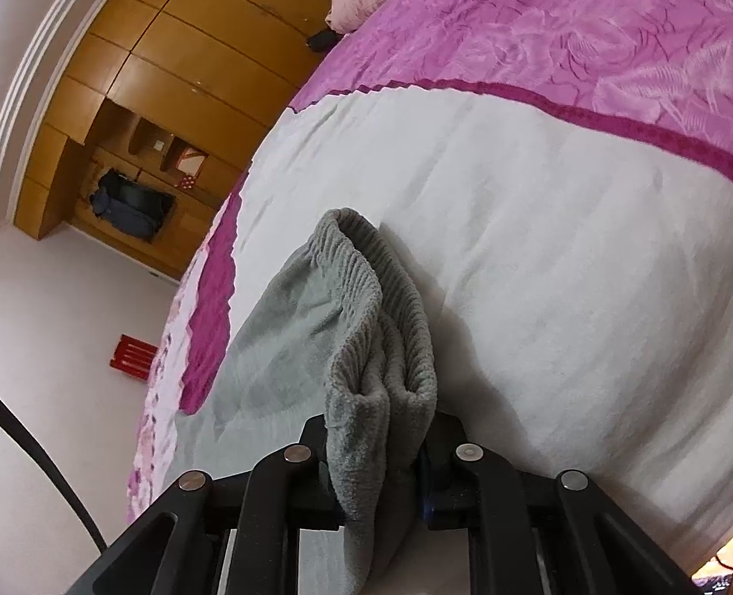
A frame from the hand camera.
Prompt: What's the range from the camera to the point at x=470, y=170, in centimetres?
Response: 12.8

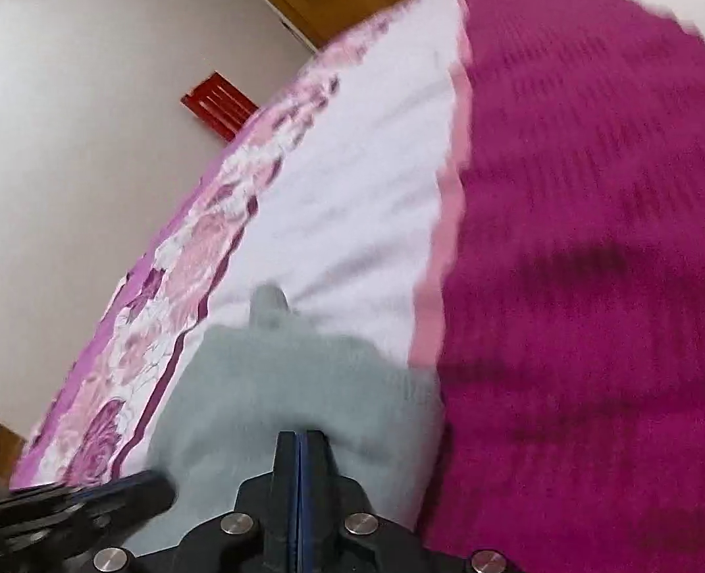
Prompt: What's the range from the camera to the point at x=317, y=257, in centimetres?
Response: 23.6

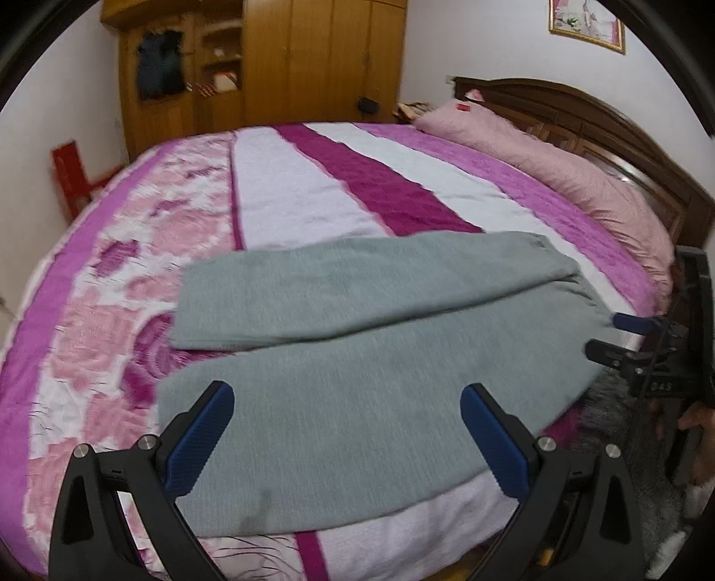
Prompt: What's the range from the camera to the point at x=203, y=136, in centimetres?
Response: 106.3

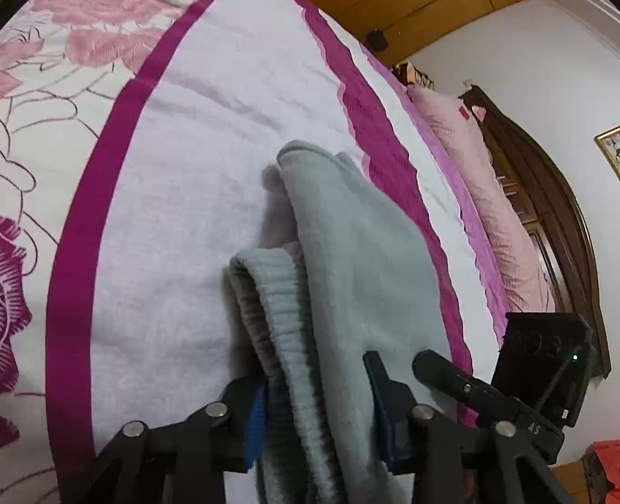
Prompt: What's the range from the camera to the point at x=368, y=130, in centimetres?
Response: 34.8

